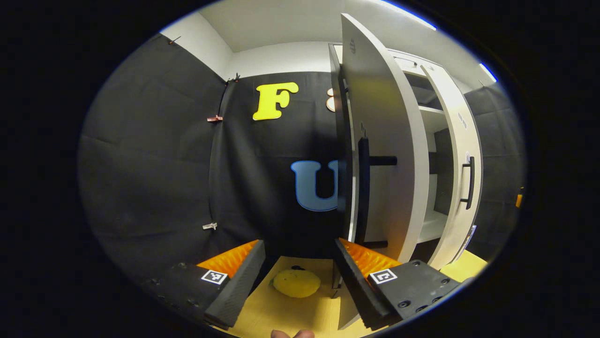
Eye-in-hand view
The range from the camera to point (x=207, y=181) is 75 centimeters.
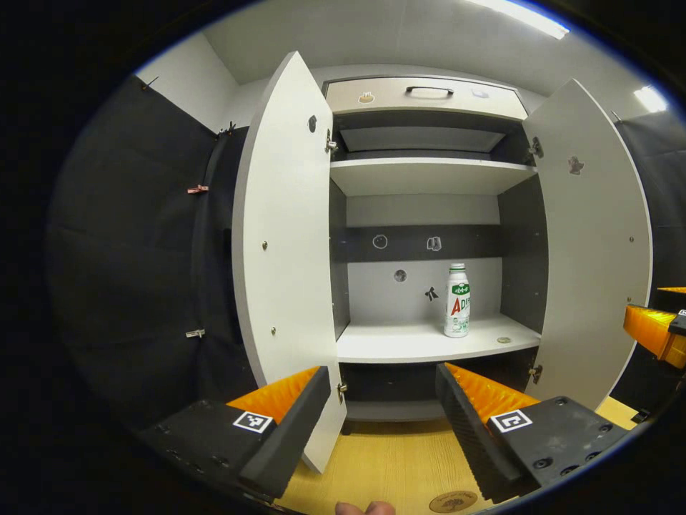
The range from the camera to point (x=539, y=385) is 29 centimeters.
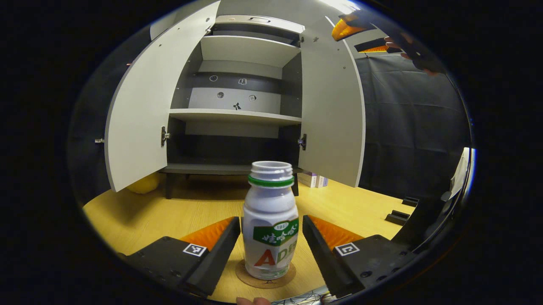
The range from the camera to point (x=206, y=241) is 8 centimeters.
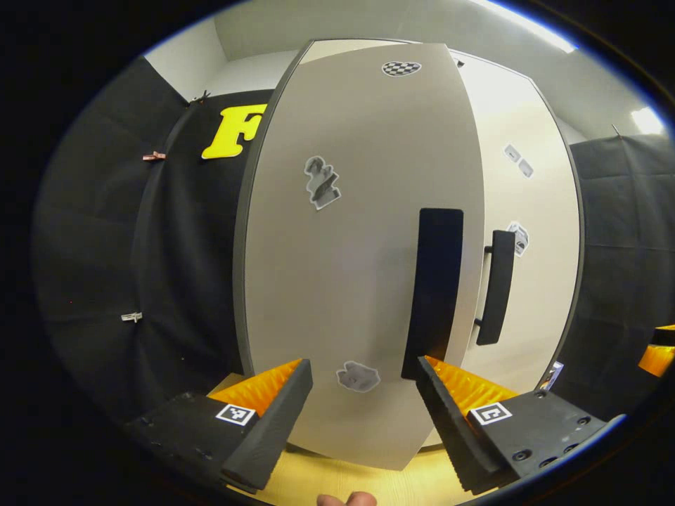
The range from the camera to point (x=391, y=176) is 18 centimeters.
